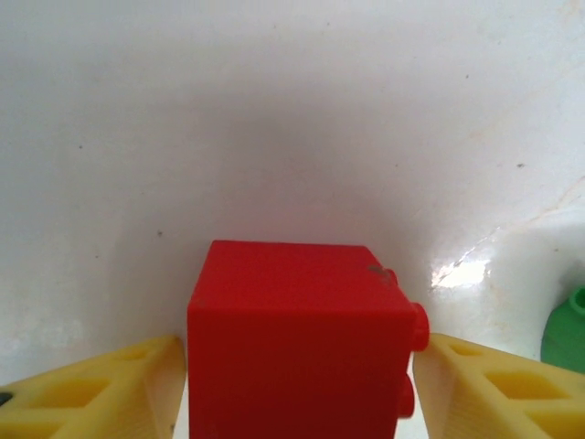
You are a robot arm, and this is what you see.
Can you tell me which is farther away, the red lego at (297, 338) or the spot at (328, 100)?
the spot at (328, 100)
